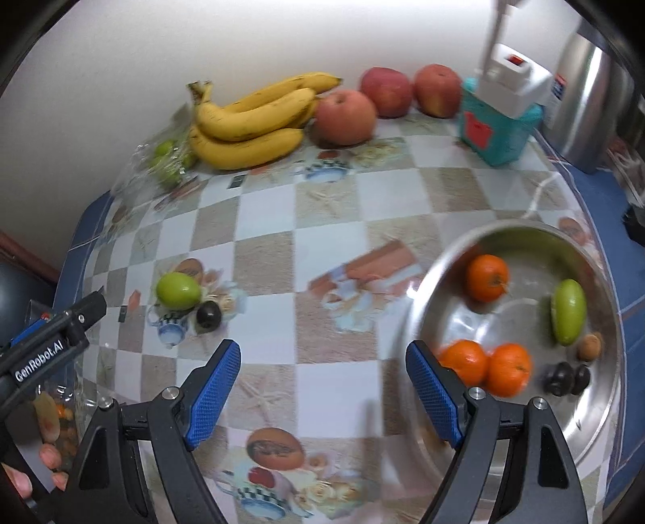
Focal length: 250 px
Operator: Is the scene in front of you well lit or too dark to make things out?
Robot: Well lit
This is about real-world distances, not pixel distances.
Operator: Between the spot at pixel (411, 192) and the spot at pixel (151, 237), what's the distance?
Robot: Approximately 33.9 centimeters.
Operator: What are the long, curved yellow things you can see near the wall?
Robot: Bananas
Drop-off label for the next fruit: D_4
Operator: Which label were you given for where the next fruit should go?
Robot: The next fruit should go to D_4.
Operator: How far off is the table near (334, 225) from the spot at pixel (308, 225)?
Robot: Approximately 2.5 centimeters.
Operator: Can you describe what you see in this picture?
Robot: A gripper with blue pads reaches over a table with a checkered, printed cloth, where there are bananas, other fruit and a metal bowl holding several pieces of fruit.
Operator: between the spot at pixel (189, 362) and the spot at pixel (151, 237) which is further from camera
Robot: The spot at pixel (151, 237).
